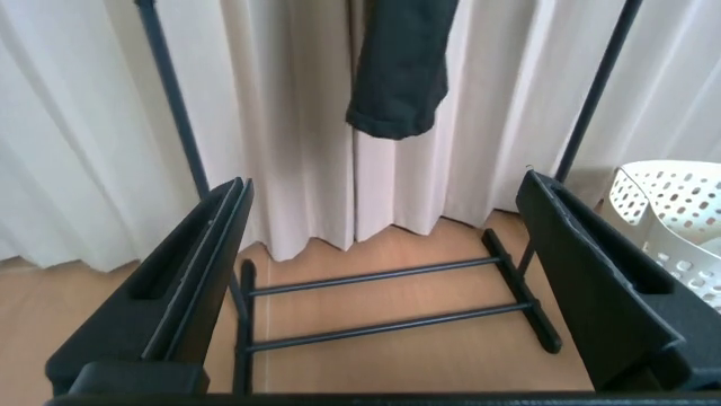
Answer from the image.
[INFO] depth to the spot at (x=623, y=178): 100 cm
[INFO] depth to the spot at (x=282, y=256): 112 cm
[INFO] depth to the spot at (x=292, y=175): 101 cm
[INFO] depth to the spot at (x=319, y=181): 105 cm
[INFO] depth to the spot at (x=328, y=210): 110 cm
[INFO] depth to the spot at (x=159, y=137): 90 cm
